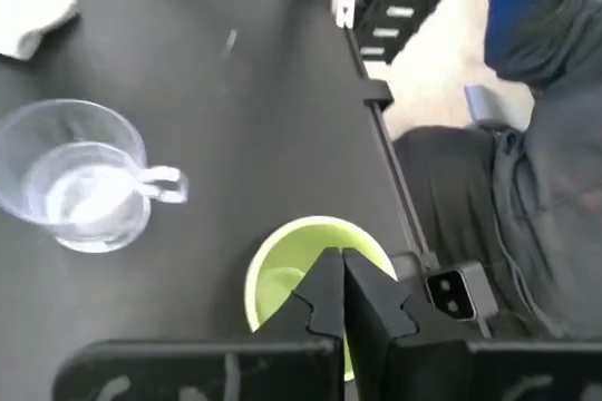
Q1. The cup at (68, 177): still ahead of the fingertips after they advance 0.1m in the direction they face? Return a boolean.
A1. true

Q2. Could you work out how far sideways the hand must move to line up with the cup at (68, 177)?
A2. left 0.174m

